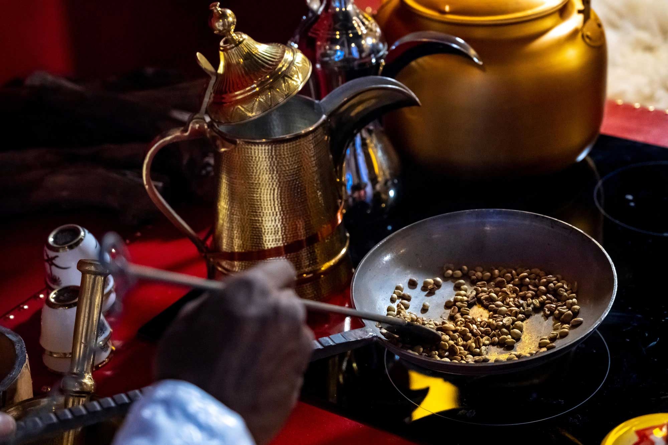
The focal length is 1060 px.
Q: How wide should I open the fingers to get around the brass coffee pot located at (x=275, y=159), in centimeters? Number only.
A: 24.6
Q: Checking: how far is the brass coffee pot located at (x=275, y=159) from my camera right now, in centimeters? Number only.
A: 90.0
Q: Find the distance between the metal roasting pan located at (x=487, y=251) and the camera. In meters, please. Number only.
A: 0.966
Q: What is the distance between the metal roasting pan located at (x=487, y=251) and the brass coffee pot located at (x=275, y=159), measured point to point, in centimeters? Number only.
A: 21.5
